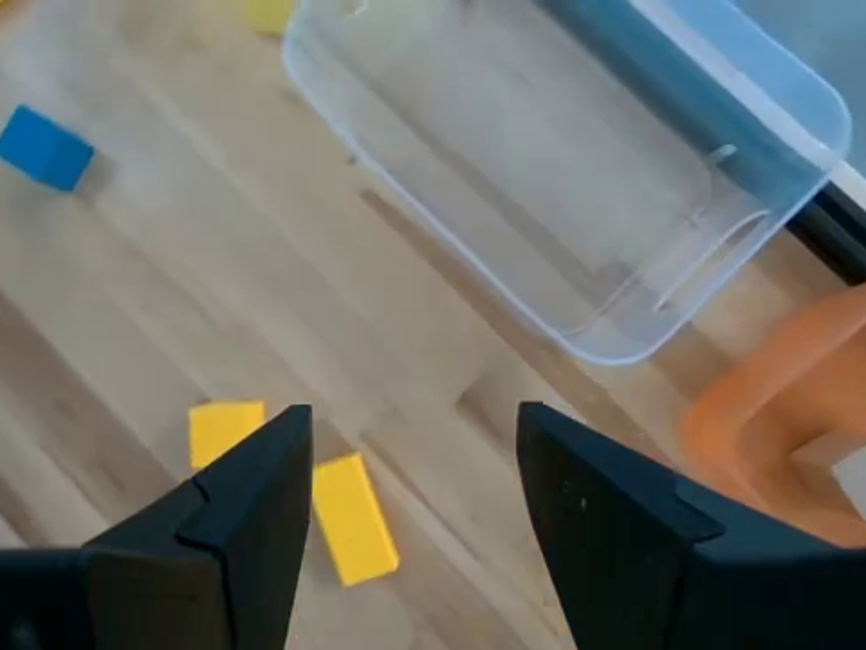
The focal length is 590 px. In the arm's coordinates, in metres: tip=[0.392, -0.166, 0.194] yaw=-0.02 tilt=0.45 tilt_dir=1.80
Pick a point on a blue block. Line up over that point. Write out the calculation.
Blue block: pixel (40, 147)
Spot straight below the gripper: (433, 391)
Gap right in the image ≈ -0.202 m
Gap up in the image ≈ 0.126 m
Image right, in the arm's axes = (cos(yaw), sin(yaw)) = (cos(-0.02), sin(-0.02)) = (1.000, -0.020)
Image up, in the arm's axes = (-sin(yaw), cos(yaw)) = (0.020, 1.000)
Move = gap right * image right + gap up * image up = -0.202 * (1.000, -0.020) + 0.126 * (0.020, 1.000) = (-0.199, 0.130) m
Target = tip + move = (0.392, -0.166) + (-0.199, 0.130) = (0.193, -0.036) m
Length of the move = sqrt((-0.199)^2 + 0.130^2) = 0.238 m
Lined up before moving (within 0.02 m)? 0.238 >= 0.02, so no
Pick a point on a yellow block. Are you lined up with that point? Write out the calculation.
Yellow block: pixel (349, 515)
Spot straight below the gripper: (433, 391)
Gap right in the image ≈ -0.043 m
Gap up in the image ≈ -0.062 m
Image right, in the arm's axes = (cos(yaw), sin(yaw)) = (cos(-0.02), sin(-0.02)) = (1.000, -0.020)
Image up, in the arm's axes = (-sin(yaw), cos(yaw)) = (0.020, 1.000)
Move = gap right * image right + gap up * image up = -0.043 * (1.000, -0.020) + (-0.062) * (0.020, 1.000) = (-0.044, -0.061) m
Target = tip + move = (0.392, -0.166) + (-0.044, -0.061) = (0.348, -0.227) m
Length of the move = sqrt((-0.044)^2 + (-0.061)^2) = 0.075 m
Lined up (within 0.02 m)? 0.075 >= 0.02, so no
